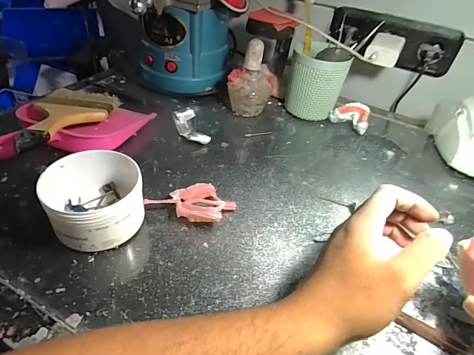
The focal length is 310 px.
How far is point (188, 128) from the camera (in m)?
0.468
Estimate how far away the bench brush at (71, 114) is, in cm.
41.8
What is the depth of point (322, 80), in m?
0.501
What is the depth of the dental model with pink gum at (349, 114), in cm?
54.8
